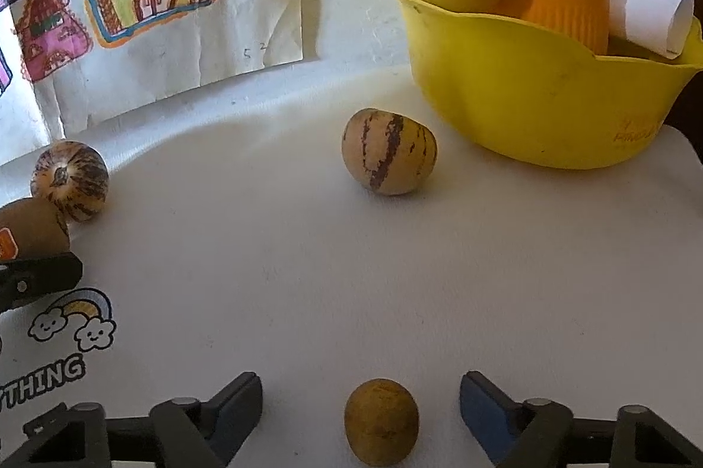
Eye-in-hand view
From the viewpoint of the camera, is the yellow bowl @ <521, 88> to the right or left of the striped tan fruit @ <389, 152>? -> right
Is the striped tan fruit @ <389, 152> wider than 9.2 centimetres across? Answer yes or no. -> No.
